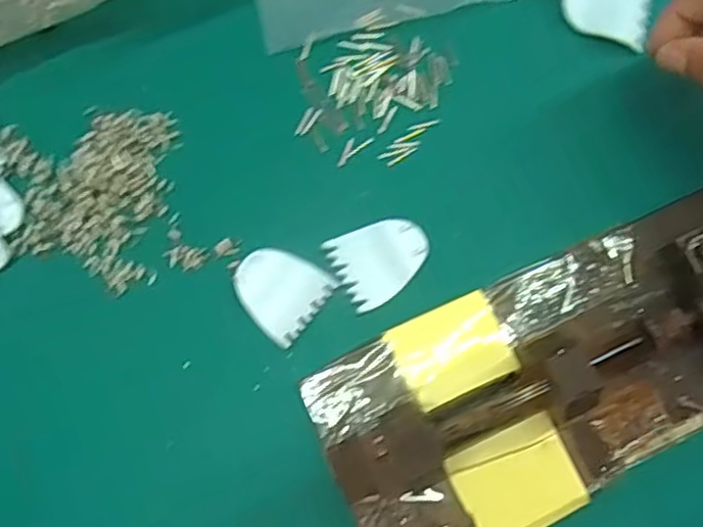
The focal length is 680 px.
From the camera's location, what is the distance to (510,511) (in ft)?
0.983

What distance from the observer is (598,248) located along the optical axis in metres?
0.323

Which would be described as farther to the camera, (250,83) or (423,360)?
(250,83)

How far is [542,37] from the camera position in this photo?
0.355m

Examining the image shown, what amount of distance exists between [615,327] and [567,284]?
2.9cm

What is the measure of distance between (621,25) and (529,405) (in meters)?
0.202

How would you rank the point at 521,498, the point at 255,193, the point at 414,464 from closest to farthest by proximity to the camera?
the point at 414,464, the point at 521,498, the point at 255,193

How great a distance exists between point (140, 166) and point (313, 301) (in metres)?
0.114

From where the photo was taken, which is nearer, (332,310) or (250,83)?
(332,310)

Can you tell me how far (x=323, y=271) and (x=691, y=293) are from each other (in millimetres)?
170

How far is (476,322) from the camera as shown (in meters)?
0.315

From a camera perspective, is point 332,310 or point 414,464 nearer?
point 414,464

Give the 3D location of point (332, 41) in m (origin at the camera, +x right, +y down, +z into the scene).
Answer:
(-0.010, -0.119, 0.363)

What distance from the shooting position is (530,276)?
323 mm

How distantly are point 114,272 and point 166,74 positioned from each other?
109 millimetres

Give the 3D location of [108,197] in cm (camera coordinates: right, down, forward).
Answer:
(-12.3, -3.3, 34.8)

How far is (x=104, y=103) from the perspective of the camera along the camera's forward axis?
362 millimetres

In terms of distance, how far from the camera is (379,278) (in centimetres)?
32.8

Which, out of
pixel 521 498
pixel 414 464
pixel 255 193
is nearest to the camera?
pixel 414 464

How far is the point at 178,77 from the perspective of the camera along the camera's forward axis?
0.363m

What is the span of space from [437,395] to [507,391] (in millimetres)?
39

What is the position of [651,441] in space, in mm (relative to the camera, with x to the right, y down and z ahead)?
(135, 80, 301)

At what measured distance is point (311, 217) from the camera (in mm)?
341
